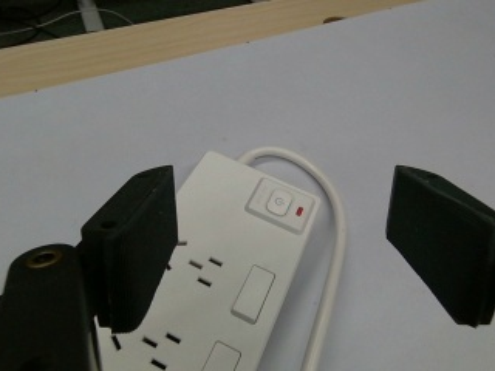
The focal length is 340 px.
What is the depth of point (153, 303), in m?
0.172
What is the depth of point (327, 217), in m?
0.238
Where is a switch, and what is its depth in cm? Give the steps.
Position in the image: (248, 303)
Edge pixels: (242, 319), (265, 269)
Size in the image = √((265 - 242)² + (319 - 269)²) = 55 px
Physical size ≈ 2.9 cm
Distance = focal length × physical size / size in the image = 340 × 2.9 / 55 = 17.9 cm
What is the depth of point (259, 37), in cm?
37.5
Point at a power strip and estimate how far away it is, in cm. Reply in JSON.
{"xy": [246, 215], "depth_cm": 20.5}
